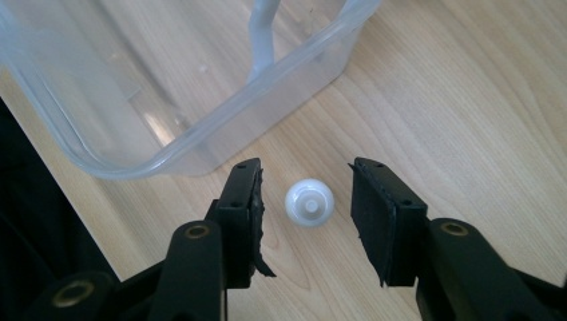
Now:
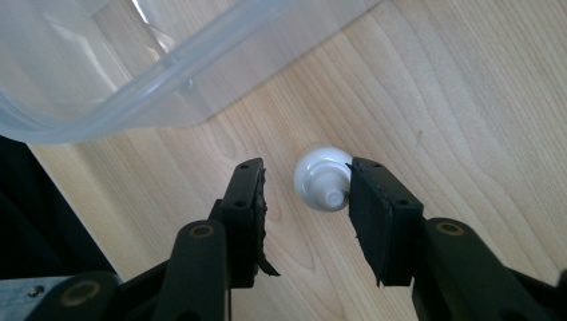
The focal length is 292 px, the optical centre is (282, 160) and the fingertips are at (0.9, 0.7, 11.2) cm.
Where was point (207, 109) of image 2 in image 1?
[215, 161]
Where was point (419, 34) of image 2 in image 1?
[369, 96]
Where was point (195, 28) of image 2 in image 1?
[209, 108]
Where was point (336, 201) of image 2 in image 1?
[325, 212]
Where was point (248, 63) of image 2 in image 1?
[245, 125]
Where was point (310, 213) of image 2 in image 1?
[302, 239]
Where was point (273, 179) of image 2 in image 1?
[270, 213]
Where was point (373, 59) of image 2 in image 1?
[339, 115]
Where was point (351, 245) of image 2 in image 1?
[339, 264]
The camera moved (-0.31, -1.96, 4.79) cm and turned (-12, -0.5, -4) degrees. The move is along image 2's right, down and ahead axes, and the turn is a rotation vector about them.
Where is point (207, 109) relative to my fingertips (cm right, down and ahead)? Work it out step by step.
Same point in image 1: (215, 161)
Lens distortion: small
Corrected for the turn = (215, 161) rotated by (12, 0.5, 4) degrees = (218, 94)
Parallax in y = 94 - 109 = -15 px
Pixels from centre = 94 - 160 = -66 px
Depth = (focal length * move down - pixels from centre * move ahead) / parallax = (292 * (-1.96) - (-66) * 4.79) / (-15) = (-572.32 - (-316.14)) / (-15) = -256.18 / (-15) = 17.1 cm
Right of the camera = (x - centre x) * depth / focal length = (207 - 282) * 17.1 / 292 = -4.4 cm
Down from the camera = (y - centre y) * depth / focal length = (109 - 160) * 17.1 / 292 = -3.0 cm
Offset = (right, down, depth) - fingertips = (-4.4, -3.0, 17.1) - (0.9, 0.7, 11.2) = (-5.3, -3.7, 5.9) cm
Between the fingers? no
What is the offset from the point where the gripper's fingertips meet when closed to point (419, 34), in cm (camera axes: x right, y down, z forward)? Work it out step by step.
Same point in image 1: (369, 96)
Lens distortion: small
Corrected for the turn = (369, 96) rotated by (12, 0.5, 4) degrees = (385, 35)
Parallax in x = 385 - 419 = -34 px
Pixels from centre = 385 - 282 = 103 px
Depth = (focal length * move right - pixels from centre * move ahead) / parallax = (292 * (-0.31) - 103 * 4.79) / (-34) = (-90.52 - 493.37) / (-34) = -583.89 / (-34) = 17.2 cm
Right of the camera = (x - centre x) * depth / focal length = (419 - 282) * 17.2 / 292 = 8.1 cm
Down from the camera = (y - centre y) * depth / focal length = (34 - 160) * 17.2 / 292 = -7.4 cm
Offset = (right, down, depth) - fingertips = (8.1, -7.4, 17.2) - (0.9, 0.7, 11.2) = (7.2, -8.1, 6.0) cm
Between the fingers? no
